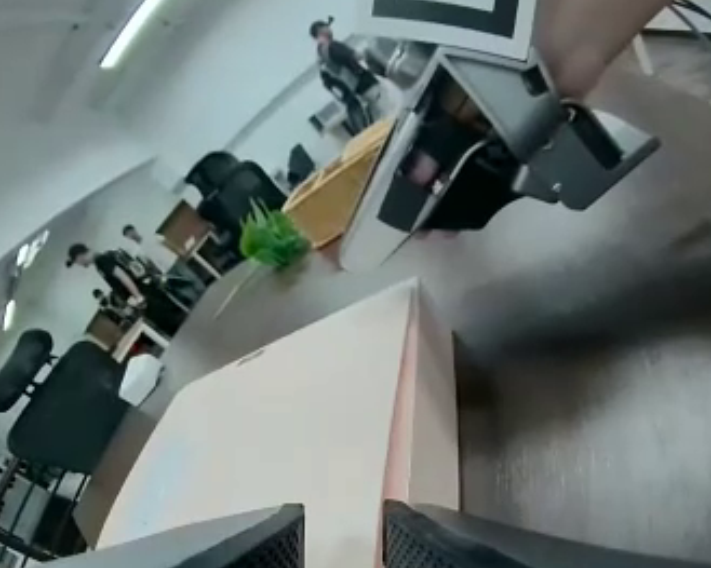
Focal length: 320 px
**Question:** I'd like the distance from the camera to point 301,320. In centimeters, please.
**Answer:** around 41.4 centimeters

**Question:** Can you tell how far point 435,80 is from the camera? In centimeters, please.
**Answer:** around 12.2 centimeters

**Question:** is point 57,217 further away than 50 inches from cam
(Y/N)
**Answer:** Y

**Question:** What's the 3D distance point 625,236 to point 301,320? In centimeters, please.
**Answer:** around 34.8 centimeters

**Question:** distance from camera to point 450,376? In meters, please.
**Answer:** around 0.200 meters

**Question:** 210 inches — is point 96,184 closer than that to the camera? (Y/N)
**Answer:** Y

